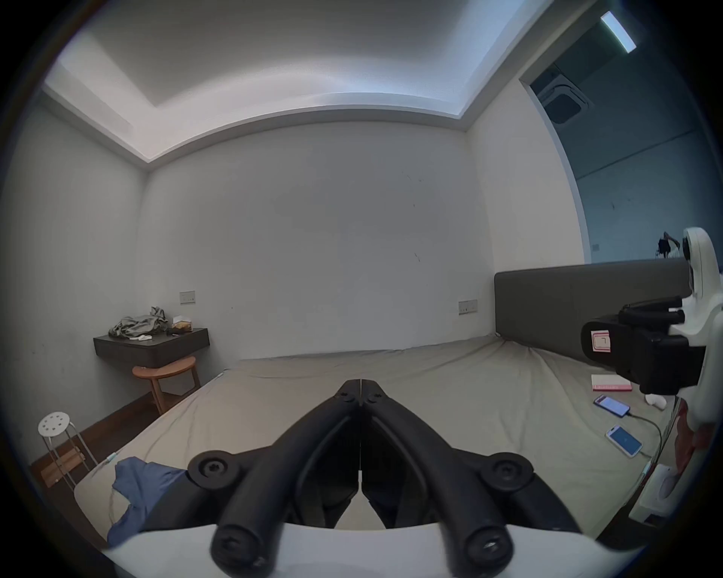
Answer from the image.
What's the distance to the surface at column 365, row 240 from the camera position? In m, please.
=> 1.461 m
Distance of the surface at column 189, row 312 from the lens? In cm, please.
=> 135.2 cm
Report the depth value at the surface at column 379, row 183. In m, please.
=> 1.465 m
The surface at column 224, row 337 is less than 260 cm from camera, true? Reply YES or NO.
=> YES
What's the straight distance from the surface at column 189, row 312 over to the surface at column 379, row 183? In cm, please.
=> 180.0 cm
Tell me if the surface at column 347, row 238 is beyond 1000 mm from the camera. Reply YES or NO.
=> YES
